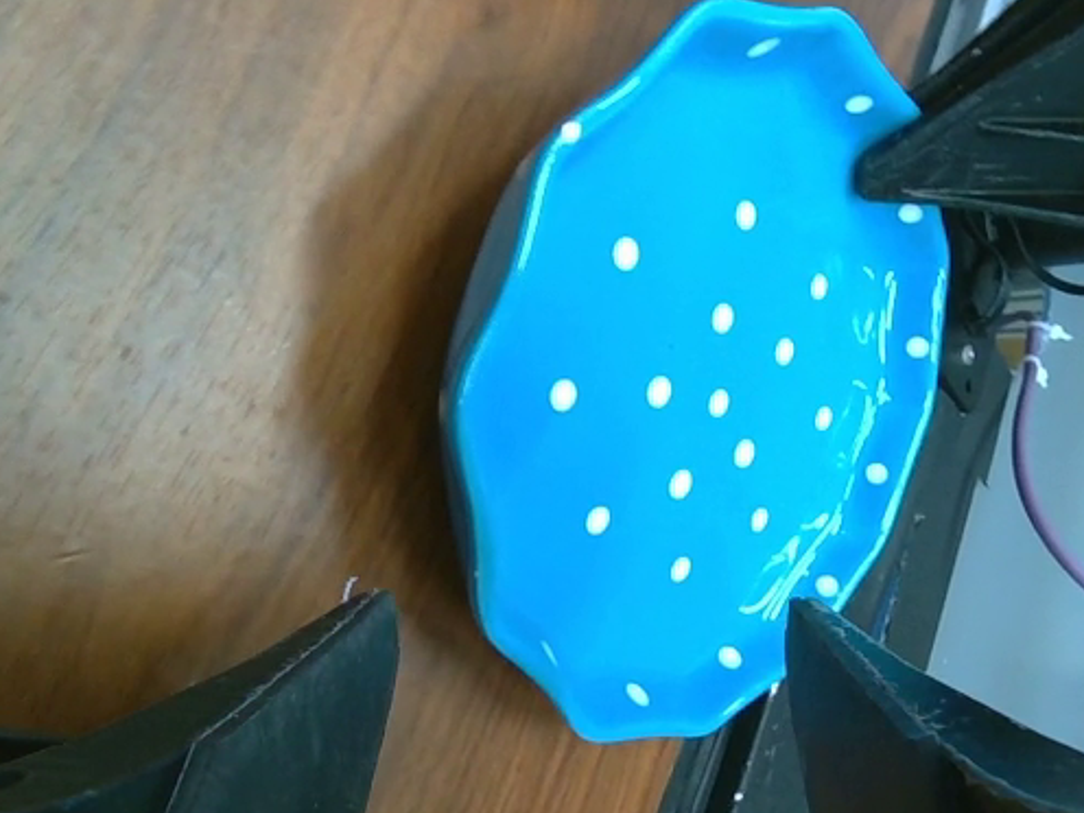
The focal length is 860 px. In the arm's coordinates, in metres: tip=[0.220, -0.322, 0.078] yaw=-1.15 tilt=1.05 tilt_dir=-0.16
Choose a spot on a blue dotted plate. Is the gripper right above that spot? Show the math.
Blue dotted plate: at (689, 387)
Spot straight below the gripper: (389, 570)
Error right in the picture ≈ 0.079 m
Error up in the picture ≈ 0.046 m
Picture right, in the arm's axes = (cos(yaw), sin(yaw)) = (cos(-1.15), sin(-1.15)) = (0.408, -0.913)
Picture up, in the arm's axes = (-sin(yaw), cos(yaw)) = (0.913, 0.408)
Move = error right × picture right + error up × picture up = 0.079 × (0.408, -0.913) + 0.046 × (0.913, 0.408) = (0.074, -0.053) m
Target = tip + move = (0.220, -0.322) + (0.074, -0.053) = (0.294, -0.375) m
Length of the move = √(0.074² + (-0.053)²) = 0.091 m
Lined up (within 0.02 m)? 0.091 ≥ 0.02, so no
